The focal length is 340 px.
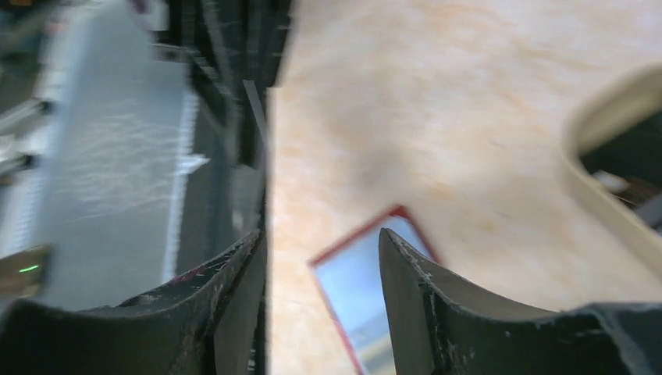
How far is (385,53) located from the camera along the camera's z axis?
0.363 meters

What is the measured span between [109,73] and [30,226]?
0.979 feet

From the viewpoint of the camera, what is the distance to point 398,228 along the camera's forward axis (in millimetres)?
296

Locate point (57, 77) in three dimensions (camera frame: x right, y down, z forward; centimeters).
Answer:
(-58.1, -23.8, 70.7)

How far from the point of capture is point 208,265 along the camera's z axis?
10.0 centimetres

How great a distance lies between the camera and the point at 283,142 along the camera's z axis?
38.7 cm

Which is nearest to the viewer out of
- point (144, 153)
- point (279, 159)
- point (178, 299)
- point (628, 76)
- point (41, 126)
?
point (178, 299)

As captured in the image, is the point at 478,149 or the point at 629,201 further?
the point at 478,149

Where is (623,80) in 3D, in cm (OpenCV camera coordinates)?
(22.4, -8.4, 25.6)

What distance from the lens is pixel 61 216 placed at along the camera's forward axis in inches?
20.99

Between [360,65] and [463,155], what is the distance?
15.8cm

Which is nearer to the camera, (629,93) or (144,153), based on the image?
(629,93)

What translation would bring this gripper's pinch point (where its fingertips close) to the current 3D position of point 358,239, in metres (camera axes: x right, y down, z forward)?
(0.029, 0.025, 0.160)

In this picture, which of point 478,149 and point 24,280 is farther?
point 24,280

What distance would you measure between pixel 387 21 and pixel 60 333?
1.328ft

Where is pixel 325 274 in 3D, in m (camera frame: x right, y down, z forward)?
(-0.005, 0.078, 0.312)

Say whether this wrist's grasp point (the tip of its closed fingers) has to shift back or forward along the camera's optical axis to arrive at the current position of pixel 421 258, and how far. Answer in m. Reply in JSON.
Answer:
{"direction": "back", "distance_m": 0.041}

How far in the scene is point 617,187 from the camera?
0.731ft

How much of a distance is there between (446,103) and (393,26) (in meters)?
0.120

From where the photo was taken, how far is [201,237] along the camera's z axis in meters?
0.388

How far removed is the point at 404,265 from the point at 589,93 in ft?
0.864

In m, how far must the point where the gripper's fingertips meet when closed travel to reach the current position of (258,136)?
0.060

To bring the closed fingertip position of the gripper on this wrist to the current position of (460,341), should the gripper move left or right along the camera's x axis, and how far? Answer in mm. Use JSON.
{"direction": "right", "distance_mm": 26}

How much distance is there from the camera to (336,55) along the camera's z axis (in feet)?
1.287

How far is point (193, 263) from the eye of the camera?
0.382 m

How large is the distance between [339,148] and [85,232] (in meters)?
0.410

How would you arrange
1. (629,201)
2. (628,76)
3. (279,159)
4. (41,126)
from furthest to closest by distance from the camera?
(41,126)
(279,159)
(628,76)
(629,201)
